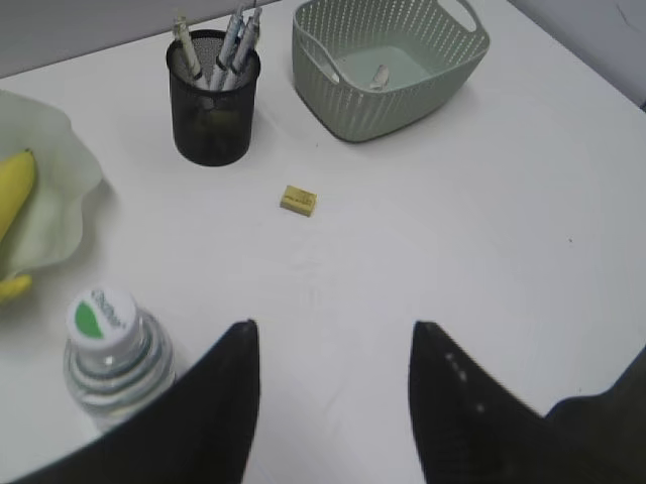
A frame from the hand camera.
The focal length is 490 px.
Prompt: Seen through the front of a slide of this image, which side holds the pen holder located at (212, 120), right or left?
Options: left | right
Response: left

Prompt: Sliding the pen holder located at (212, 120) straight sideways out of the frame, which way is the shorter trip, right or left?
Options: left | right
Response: left

